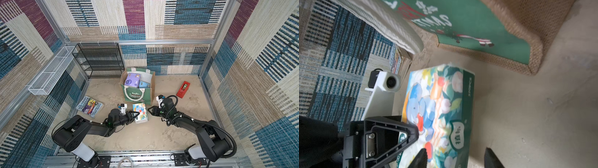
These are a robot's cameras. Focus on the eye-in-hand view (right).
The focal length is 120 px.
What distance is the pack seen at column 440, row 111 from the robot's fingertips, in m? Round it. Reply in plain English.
The distance separating the pack seen at column 440, row 111 from the fingertips is 0.05 meters.
